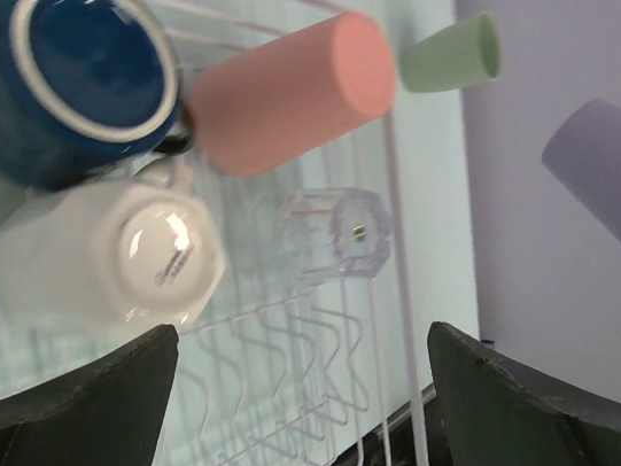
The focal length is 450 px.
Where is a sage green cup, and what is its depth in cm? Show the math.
Pixel: (462, 56)
Edges: (443, 29), (457, 87)
Span in the image = √((457 − 443)² + (87 − 29)²) = 60 px
Real span ≈ 6.8 cm
Distance from the camera = focal length × real span / span in the image = 450 × 6.8 / 60 = 51.0 cm
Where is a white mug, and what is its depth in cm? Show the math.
Pixel: (121, 255)
Edges: (81, 187), (126, 334)
Span in the image = √((126 − 81)² + (334 − 187)²) = 154 px
Real span ≈ 6.5 cm
Distance from the camera = focal length × real span / span in the image = 450 × 6.5 / 154 = 19.0 cm
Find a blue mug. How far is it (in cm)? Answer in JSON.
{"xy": [64, 86], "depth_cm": 18.8}
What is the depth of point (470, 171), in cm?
77.6
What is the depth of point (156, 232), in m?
0.186
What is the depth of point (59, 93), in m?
0.186
